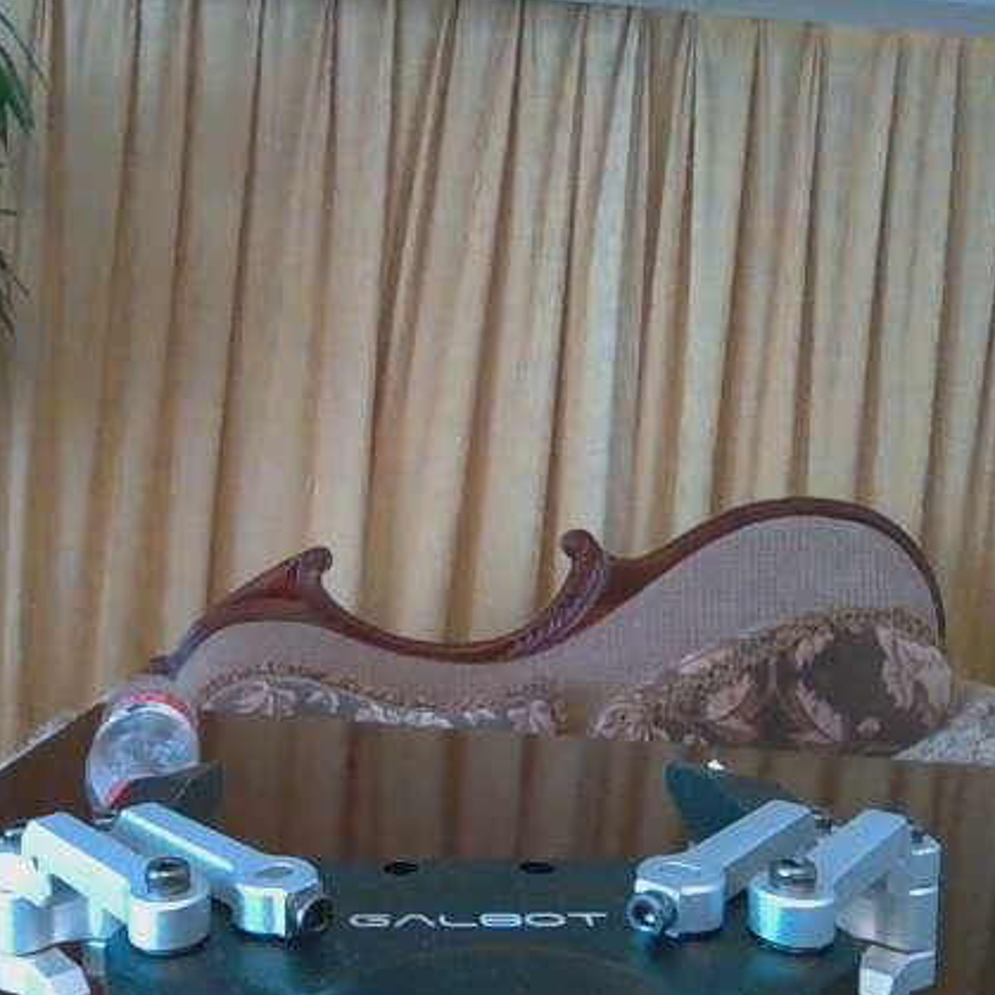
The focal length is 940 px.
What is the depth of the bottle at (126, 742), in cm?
58.3
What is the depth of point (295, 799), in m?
0.587
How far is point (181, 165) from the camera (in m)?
2.433
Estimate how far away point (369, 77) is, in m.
2.434
